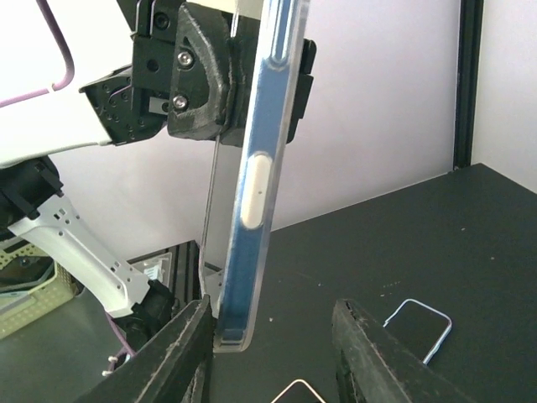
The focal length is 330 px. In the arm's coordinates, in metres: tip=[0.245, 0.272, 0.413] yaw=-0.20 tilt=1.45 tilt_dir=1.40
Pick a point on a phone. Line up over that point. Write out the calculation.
Phone: at (256, 185)
Spot straight below the gripper: (274, 316)
Error right in the picture ≈ 0.004 m
Error up in the picture ≈ 0.009 m
Picture right, in the arm's axes = (cos(yaw), sin(yaw)) = (cos(-0.20), sin(-0.20)) = (0.980, -0.199)
Picture up, in the arm's axes = (-sin(yaw), cos(yaw)) = (0.199, 0.980)
Move = error right × picture right + error up × picture up = 0.004 × (0.980, -0.199) + 0.009 × (0.199, 0.980) = (0.006, 0.008) m
Target = tip + move = (0.245, 0.272) + (0.006, 0.008) = (0.251, 0.280) m
Length of the move = √(0.006² + 0.008²) = 0.010 m
Lined up to begin with (within 0.02 m)? 0.010 < 0.02, so yes
